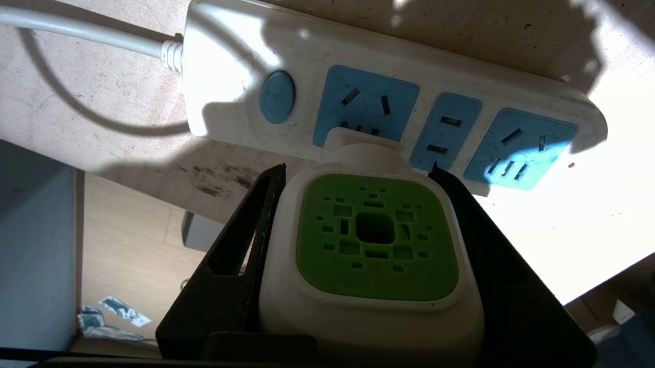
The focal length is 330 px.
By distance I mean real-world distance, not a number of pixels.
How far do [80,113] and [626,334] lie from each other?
114.7cm

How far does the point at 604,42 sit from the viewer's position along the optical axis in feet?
0.443

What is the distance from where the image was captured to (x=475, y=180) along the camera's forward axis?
0.147m

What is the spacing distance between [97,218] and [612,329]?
1575mm

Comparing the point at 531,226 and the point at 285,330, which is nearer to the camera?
the point at 285,330

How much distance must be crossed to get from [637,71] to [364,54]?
0.123 meters

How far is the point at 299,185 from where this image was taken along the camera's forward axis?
0.318 ft

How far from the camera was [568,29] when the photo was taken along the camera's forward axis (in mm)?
133

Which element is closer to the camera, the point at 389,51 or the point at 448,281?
the point at 448,281

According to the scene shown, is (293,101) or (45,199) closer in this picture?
(293,101)

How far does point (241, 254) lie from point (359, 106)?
7.2cm

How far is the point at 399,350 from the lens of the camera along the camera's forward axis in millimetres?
70

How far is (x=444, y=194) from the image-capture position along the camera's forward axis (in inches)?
3.92

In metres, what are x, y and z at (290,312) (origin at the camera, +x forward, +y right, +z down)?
(0.074, -0.008, 0.027)

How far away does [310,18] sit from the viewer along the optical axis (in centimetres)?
12.2

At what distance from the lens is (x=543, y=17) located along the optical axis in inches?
5.12

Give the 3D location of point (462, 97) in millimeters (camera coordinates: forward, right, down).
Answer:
(125, 52, -35)
